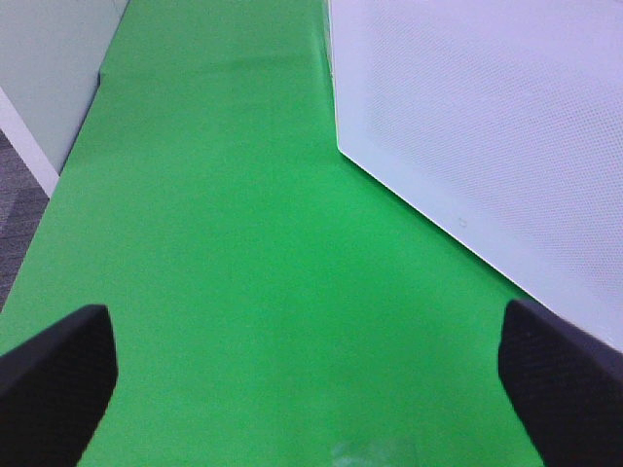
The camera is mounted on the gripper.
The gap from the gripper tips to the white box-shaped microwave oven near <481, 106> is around 28.2 centimeters.
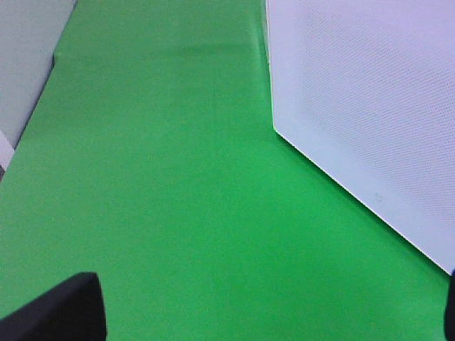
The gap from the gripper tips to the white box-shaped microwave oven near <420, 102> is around 25.2 centimeters.
